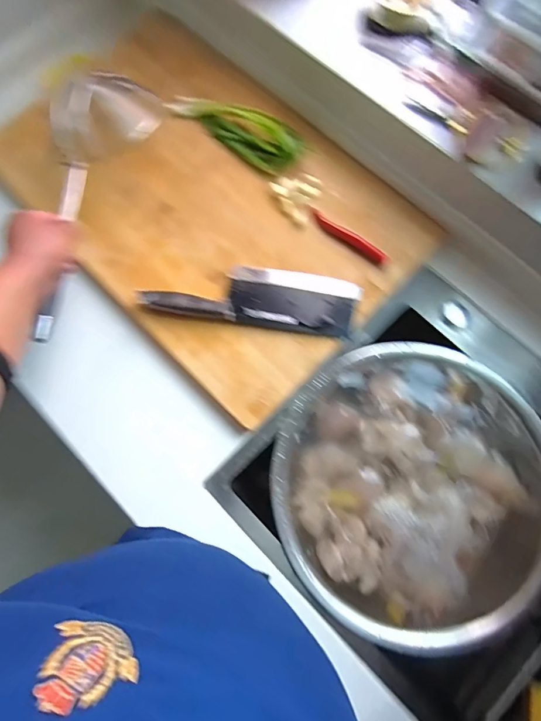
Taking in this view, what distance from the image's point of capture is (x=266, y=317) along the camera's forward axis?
1.813ft

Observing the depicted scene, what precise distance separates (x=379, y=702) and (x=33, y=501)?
548 mm

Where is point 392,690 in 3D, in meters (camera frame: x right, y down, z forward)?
(0.141, 0.381, 0.461)

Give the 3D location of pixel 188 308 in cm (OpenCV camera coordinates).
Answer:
(-11.2, -7.1, 54.7)

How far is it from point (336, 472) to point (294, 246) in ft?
1.094

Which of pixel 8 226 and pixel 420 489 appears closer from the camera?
pixel 8 226

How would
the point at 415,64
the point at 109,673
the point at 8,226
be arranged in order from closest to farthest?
the point at 109,673 < the point at 8,226 < the point at 415,64

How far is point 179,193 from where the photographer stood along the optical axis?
62.4 cm

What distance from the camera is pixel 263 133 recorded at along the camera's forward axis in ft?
2.010

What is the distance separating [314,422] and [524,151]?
0.428 metres

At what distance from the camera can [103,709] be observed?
17.1 centimetres

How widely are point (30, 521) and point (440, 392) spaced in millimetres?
645

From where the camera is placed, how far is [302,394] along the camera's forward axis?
54.9cm

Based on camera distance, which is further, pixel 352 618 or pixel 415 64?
pixel 415 64

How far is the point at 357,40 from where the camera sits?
1.808 ft

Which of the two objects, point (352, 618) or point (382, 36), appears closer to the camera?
point (352, 618)

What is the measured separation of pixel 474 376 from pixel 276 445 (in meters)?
0.290

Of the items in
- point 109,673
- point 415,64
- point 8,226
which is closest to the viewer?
point 109,673

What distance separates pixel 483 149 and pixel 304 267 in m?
0.263

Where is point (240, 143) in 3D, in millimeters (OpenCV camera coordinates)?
(-46, -335, 617)

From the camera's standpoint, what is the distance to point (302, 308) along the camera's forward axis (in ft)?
1.836

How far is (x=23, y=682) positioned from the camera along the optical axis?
16.4 cm

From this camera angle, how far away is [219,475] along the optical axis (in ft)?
1.741
